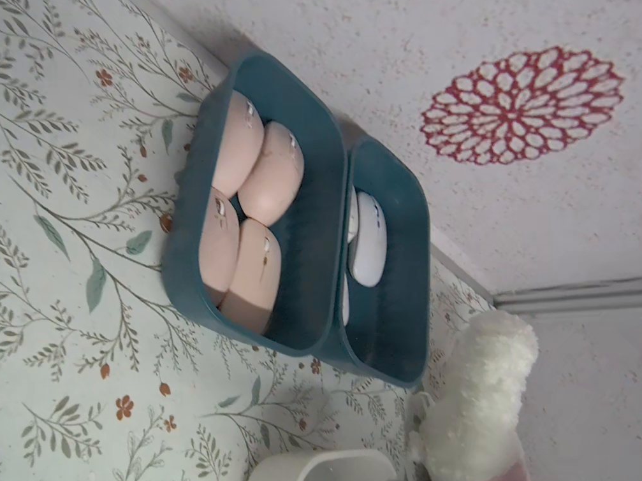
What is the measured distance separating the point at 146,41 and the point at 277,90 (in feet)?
0.442

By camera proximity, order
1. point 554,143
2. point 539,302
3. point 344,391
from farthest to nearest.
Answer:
point 539,302 > point 554,143 > point 344,391

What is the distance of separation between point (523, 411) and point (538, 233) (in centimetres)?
32.2

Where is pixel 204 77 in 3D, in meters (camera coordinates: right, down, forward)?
(-0.119, -0.156, 0.428)

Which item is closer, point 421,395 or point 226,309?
point 226,309

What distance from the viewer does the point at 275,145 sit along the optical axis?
1.450 ft

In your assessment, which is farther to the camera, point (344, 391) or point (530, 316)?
point (530, 316)

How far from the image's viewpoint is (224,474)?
0.352 m

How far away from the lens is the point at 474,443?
55.3 centimetres

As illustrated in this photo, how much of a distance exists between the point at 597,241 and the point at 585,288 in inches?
5.60

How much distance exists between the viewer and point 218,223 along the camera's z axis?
1.177 ft

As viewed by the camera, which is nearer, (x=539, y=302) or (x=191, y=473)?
(x=191, y=473)

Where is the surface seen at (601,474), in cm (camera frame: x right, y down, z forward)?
(40.3, 33.8, 80.9)

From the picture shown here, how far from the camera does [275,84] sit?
435 millimetres

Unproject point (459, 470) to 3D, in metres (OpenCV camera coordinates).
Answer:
(0.147, 0.247, 0.552)

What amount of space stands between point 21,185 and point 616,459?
90.6 centimetres

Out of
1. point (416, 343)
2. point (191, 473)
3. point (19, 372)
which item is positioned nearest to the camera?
point (19, 372)

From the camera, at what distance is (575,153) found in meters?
0.630

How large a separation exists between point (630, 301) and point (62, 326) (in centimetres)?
89.4

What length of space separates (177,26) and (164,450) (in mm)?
373

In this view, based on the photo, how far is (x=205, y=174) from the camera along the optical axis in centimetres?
33.5

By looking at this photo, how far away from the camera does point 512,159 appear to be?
64.2cm

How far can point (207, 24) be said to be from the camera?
0.444 m
